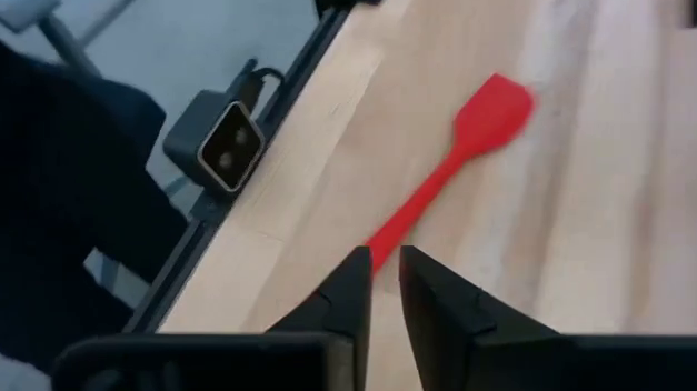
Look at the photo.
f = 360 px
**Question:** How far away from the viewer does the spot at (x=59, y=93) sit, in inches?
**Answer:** Roughly 20.2in from the viewpoint.

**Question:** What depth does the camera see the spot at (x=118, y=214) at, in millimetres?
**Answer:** 554mm from the camera.

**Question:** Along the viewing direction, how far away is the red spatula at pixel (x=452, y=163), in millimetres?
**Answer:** It's about 227mm away.

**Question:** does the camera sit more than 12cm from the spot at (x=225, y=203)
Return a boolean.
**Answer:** true

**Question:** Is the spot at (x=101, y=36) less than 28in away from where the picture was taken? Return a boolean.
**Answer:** false

